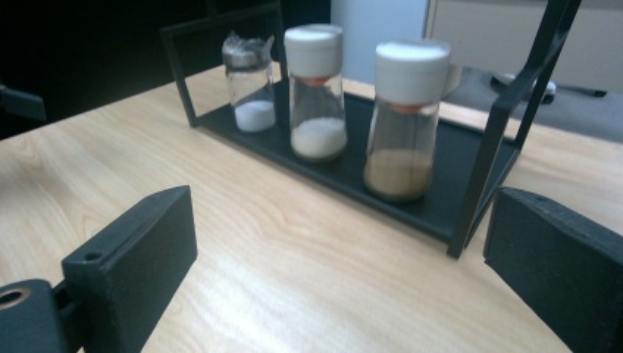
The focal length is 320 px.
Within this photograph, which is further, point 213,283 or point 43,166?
point 43,166

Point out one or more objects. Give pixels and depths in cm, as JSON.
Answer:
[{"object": "jars", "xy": [316, 96], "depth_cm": 31.0}]

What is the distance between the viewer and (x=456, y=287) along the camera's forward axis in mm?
236

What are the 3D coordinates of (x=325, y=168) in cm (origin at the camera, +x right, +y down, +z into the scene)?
(1.5, -0.9, 34.3)

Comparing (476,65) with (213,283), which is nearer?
(213,283)

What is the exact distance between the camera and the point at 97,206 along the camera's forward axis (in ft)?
1.098

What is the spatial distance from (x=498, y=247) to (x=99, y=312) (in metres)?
0.097

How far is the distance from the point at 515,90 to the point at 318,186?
0.191 m

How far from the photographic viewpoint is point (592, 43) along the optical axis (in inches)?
45.18

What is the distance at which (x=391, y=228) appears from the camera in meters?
0.281

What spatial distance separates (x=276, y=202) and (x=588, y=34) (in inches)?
56.26

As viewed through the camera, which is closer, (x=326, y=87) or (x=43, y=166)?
(x=326, y=87)

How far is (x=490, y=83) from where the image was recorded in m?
2.209

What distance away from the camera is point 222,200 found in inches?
12.66

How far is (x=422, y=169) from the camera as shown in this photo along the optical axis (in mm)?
280

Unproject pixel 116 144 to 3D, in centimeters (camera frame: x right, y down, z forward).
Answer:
(-27.1, -4.5, 44.3)

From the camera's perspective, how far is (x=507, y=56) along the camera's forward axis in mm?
1356

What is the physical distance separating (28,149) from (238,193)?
33.8cm
